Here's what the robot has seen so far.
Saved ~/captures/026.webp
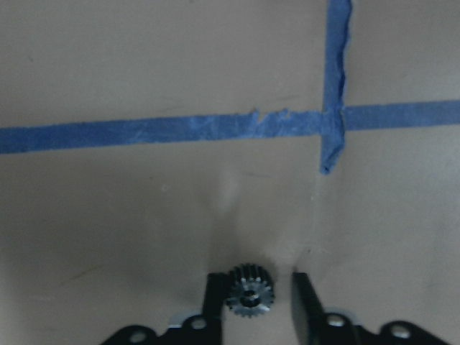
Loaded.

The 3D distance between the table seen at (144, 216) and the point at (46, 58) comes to 7.0cm.
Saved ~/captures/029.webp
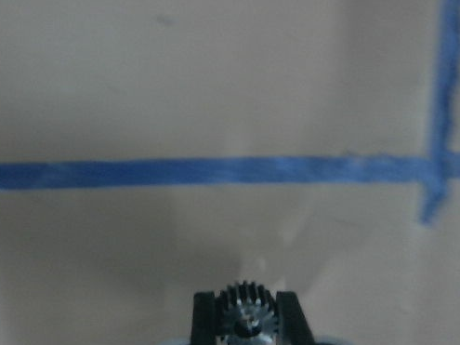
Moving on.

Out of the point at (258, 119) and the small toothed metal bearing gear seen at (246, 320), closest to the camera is the small toothed metal bearing gear seen at (246, 320).
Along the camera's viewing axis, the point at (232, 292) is 15.7cm out.
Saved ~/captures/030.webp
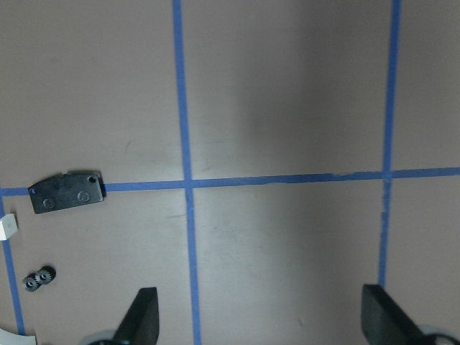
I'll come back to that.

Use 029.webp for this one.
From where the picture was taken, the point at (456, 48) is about 17.3cm away.
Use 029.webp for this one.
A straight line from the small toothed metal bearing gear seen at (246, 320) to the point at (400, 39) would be 12.1cm long.
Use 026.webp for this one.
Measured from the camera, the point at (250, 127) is 13.2cm away.
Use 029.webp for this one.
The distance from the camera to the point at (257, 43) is 17.2cm.
